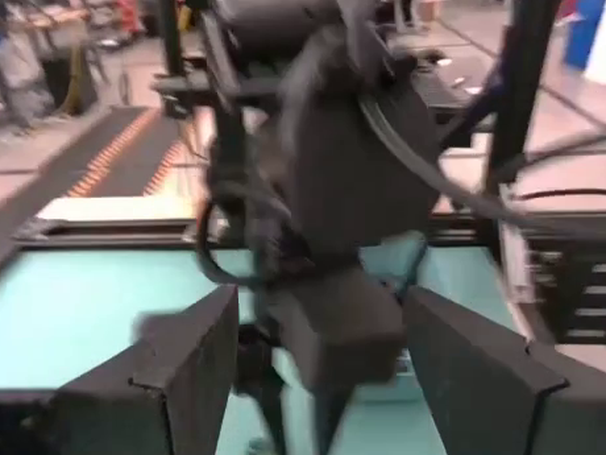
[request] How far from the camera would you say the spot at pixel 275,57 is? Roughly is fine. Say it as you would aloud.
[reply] Twenty-three centimetres.
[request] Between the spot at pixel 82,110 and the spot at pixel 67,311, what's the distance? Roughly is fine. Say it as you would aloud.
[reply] Four hundred sixty-two centimetres.
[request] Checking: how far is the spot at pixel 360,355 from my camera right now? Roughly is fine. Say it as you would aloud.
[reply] Nineteen centimetres.
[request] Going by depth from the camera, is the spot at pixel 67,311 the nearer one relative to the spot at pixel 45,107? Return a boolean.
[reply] True
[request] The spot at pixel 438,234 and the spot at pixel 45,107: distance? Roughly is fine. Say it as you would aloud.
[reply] Four hundred ninety-seven centimetres.
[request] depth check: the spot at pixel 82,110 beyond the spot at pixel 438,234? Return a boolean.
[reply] True
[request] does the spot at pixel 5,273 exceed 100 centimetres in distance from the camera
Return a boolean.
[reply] False
